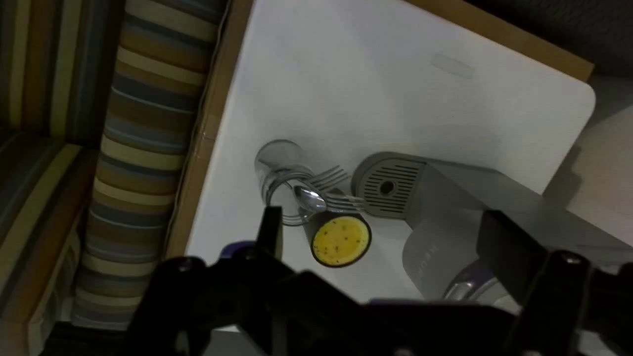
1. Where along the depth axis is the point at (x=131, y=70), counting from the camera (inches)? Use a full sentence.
In camera coordinates, the point at (x=131, y=70) has a depth of 20.2 inches.
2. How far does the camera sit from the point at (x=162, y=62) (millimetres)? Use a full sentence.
The point at (x=162, y=62) sits 507 millimetres from the camera.
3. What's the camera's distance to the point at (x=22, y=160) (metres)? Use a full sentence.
From the viewpoint of this photo, the point at (x=22, y=160) is 0.625 metres away.
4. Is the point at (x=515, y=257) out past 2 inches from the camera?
Yes
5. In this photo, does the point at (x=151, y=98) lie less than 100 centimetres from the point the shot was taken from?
Yes
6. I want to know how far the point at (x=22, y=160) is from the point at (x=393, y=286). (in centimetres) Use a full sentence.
Measured in 3D, the distance from the point at (x=22, y=160) to the point at (x=393, y=286) is 71.1 centimetres.
